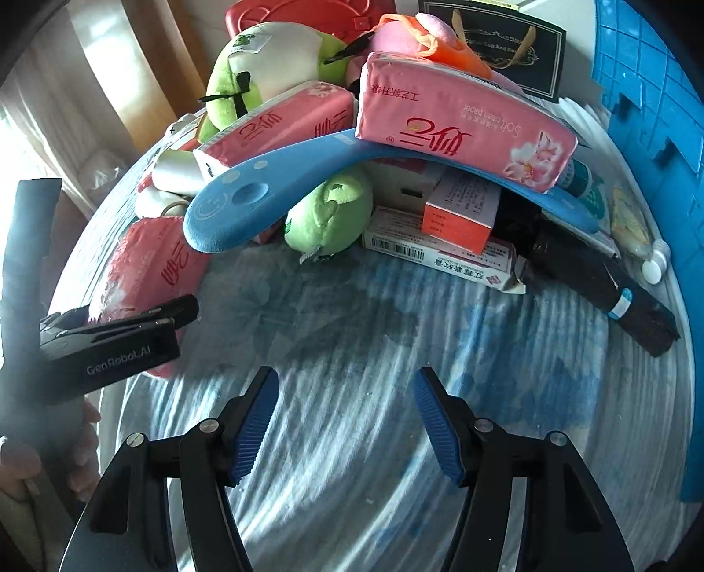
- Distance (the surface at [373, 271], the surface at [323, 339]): 5.6 cm.
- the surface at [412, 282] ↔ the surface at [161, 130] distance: 94.0 cm.
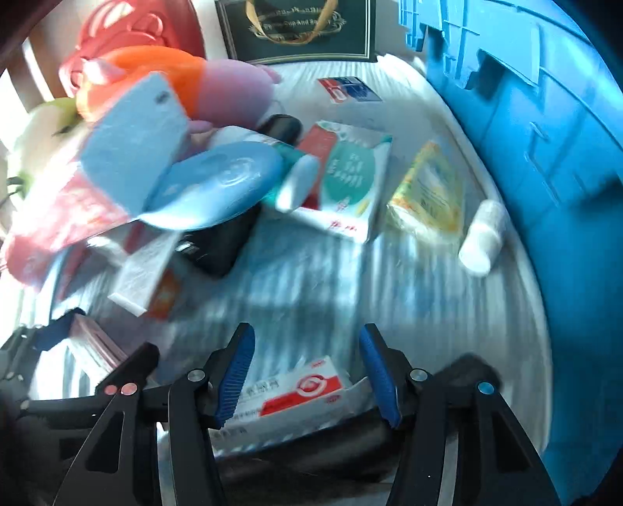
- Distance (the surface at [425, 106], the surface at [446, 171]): 15.7 cm.
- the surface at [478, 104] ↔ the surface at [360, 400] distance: 25.4 cm.
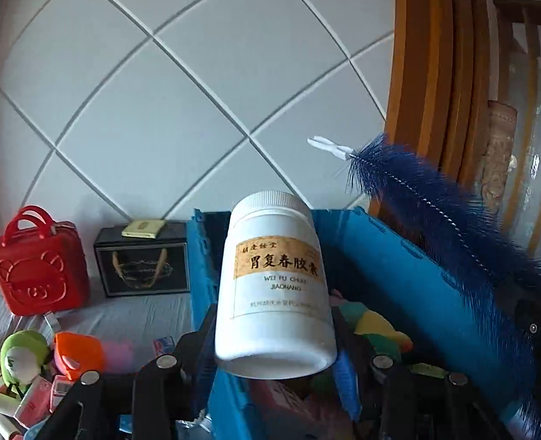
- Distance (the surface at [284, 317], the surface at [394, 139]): 81.8 cm.
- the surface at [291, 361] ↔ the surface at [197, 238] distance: 35.6 cm.
